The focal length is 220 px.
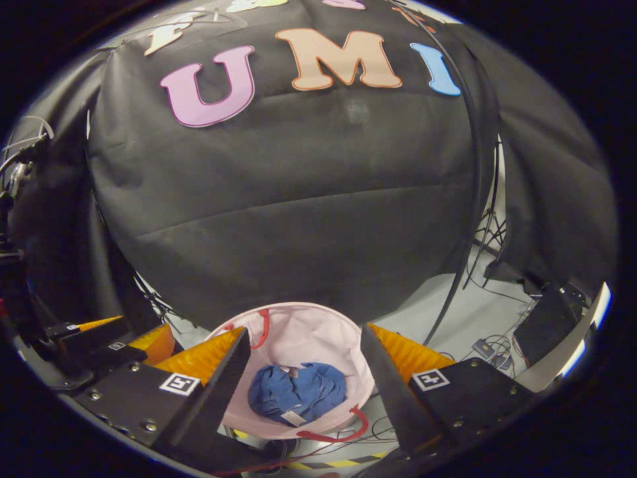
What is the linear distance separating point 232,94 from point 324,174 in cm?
37.9

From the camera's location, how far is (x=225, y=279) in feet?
2.205

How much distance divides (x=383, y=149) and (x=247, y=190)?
0.419 meters

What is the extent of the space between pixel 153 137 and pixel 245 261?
54.5 centimetres

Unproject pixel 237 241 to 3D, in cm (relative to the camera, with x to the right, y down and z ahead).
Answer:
(-25.0, 0.7, 61.8)

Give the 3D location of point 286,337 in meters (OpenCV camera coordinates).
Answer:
(-0.080, 0.298, 0.504)

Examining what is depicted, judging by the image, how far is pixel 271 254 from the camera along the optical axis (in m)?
0.666

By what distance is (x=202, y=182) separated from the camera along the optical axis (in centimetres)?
51.7

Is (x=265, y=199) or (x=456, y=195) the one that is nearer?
(x=265, y=199)

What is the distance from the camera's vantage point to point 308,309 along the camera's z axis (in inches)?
19.22

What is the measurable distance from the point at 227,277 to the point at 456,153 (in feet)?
3.162

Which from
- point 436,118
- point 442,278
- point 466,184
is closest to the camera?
point 436,118

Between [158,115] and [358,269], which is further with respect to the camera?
[358,269]

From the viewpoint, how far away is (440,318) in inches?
19.90

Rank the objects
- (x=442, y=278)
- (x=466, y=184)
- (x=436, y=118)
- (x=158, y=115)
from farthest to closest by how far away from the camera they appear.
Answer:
(x=442, y=278)
(x=466, y=184)
(x=436, y=118)
(x=158, y=115)

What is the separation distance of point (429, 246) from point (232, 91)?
940mm

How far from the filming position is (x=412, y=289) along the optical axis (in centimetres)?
99.3

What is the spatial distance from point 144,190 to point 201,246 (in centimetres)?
28.3

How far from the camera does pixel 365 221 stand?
0.669 m

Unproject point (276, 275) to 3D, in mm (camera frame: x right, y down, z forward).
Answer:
(-145, 142, 710)

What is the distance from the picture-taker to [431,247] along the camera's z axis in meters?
0.815

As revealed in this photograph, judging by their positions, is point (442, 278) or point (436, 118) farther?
point (442, 278)

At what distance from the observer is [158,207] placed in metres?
0.501
